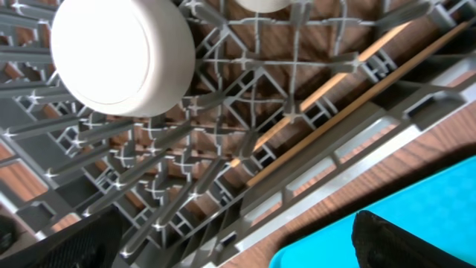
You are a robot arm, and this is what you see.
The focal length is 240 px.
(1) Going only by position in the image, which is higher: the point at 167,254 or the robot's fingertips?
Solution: the robot's fingertips
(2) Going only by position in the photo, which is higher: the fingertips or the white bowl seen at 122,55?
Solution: the white bowl seen at 122,55
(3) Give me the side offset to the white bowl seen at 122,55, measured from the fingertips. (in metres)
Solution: left: 0.087 metres
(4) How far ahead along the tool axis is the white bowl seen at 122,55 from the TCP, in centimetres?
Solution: approx. 11.7 centimetres
